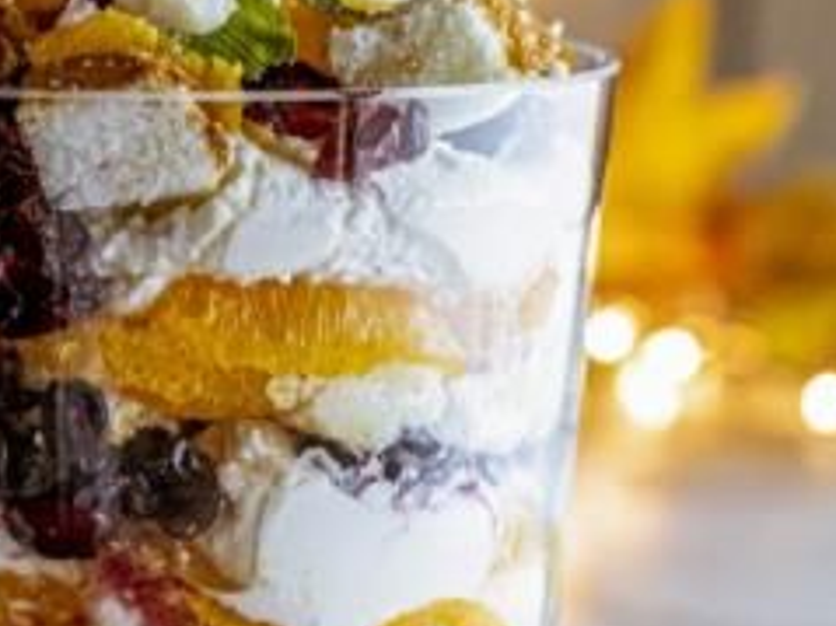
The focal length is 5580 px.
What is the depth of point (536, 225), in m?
1.04
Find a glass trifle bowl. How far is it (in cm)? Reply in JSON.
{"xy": [96, 414], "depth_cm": 99.5}
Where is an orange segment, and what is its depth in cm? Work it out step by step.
Pixel: (250, 344)
Edges: (33, 361), (445, 326)
Size in pixels = sqrt((445 - 33)**2 + (361 - 326)**2) = 413 px
Actual size ~ 7.4 cm
Distance from the camera = focal length * actual size / size in pixels = 5580 * 7.4 / 413 = 100.0 cm
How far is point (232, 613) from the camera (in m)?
1.01
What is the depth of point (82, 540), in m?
1.00
